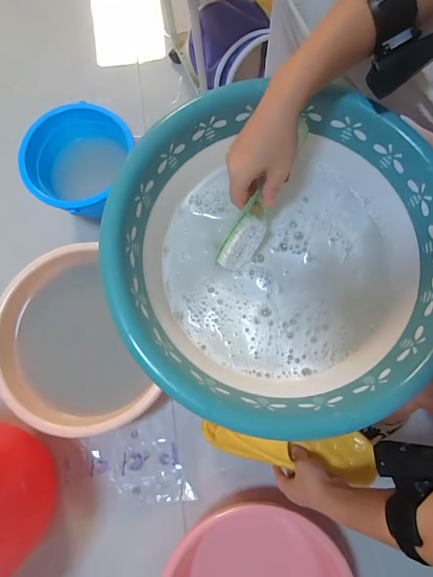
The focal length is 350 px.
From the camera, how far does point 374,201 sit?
0.436m

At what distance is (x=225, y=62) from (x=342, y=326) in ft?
1.782

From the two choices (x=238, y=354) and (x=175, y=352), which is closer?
(x=175, y=352)

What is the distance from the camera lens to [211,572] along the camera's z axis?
2.058 feet

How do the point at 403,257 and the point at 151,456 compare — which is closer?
the point at 403,257

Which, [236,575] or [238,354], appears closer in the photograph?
[238,354]

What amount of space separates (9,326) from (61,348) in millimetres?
92

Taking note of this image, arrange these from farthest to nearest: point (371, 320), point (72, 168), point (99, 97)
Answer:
1. point (99, 97)
2. point (72, 168)
3. point (371, 320)

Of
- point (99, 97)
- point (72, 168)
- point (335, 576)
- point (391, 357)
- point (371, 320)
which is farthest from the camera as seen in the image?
point (99, 97)

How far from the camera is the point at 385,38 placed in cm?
31.4

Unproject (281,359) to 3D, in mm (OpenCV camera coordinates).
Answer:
(79, 83, 416)

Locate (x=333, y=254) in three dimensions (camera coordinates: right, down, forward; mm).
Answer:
(149, -44, 432)

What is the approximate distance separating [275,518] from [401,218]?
0.609 m

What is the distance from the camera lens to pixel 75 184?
2.455ft

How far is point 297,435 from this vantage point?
1.028 ft

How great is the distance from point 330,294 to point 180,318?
0.611ft

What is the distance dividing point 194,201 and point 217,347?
0.623ft

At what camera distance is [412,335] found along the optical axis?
0.358m

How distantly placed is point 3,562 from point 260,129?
0.726m

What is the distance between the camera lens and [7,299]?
2.052 ft

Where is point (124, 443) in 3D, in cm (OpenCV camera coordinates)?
(-17.5, 29.7, 69.9)

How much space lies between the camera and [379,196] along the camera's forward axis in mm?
436

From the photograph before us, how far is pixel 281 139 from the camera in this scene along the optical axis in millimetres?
335
